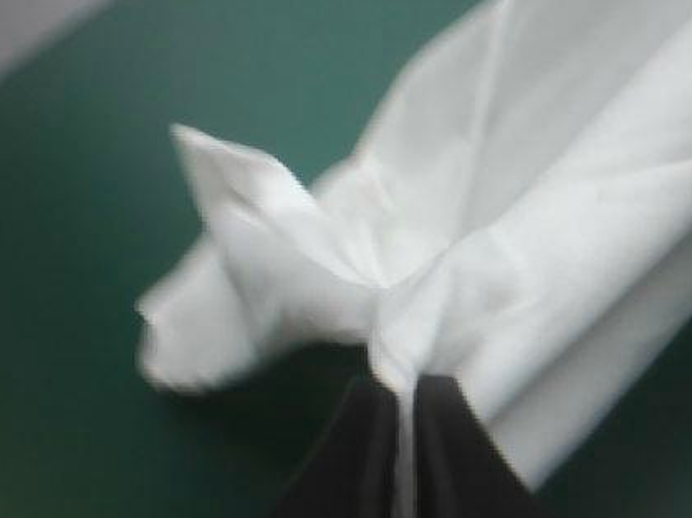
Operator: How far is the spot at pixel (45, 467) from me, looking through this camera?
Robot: 51.7 cm
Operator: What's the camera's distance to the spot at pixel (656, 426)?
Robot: 43.3 cm
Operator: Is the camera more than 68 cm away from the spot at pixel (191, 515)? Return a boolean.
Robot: False
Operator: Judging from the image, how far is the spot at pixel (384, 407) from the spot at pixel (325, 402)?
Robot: 39.0 cm
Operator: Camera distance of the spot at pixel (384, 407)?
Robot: 10.5 cm
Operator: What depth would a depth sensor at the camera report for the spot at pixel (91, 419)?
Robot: 52.4 cm
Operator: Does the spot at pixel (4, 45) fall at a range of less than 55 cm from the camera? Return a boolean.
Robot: False
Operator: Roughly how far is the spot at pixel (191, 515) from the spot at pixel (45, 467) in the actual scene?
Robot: 10.2 cm
